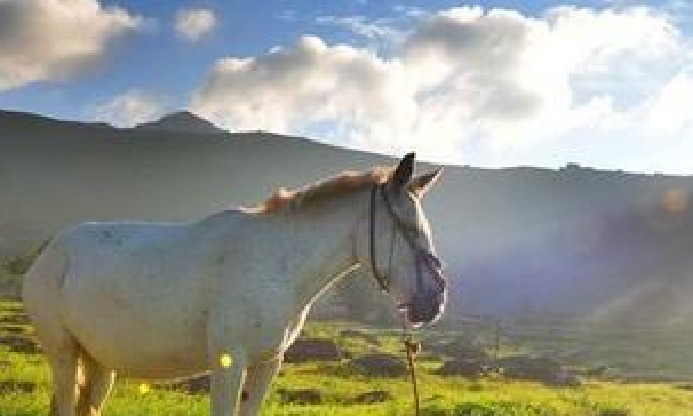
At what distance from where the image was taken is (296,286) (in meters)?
9.47

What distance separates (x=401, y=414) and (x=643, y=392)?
98.5 feet

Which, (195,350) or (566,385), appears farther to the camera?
(566,385)

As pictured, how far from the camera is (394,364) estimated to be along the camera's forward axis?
3882 cm

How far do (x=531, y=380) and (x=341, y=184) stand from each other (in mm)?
38601

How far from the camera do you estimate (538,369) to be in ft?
165

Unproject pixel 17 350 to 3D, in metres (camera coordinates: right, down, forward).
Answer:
(-12.17, 5.40, 37.18)

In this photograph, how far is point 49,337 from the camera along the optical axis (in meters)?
10.7

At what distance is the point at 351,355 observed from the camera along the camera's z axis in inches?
1854

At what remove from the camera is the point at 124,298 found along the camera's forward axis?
985 centimetres

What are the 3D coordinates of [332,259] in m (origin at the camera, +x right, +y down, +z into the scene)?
(-0.13, 0.52, 9.63)

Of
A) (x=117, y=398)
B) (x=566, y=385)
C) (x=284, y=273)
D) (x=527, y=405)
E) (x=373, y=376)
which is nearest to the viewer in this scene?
(x=284, y=273)

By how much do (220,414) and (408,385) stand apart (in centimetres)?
2486

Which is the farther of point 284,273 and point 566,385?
point 566,385

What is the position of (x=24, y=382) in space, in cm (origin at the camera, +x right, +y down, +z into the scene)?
(-743, 410, 2310)

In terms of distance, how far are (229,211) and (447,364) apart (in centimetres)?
3865

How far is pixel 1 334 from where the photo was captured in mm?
45400

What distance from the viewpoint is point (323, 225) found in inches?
382

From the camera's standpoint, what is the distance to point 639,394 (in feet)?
148

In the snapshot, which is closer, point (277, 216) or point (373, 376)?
point (277, 216)

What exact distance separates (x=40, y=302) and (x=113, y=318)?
118 cm

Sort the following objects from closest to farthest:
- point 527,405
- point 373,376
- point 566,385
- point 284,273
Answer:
point 284,273, point 527,405, point 373,376, point 566,385

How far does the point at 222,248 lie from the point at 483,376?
36911mm
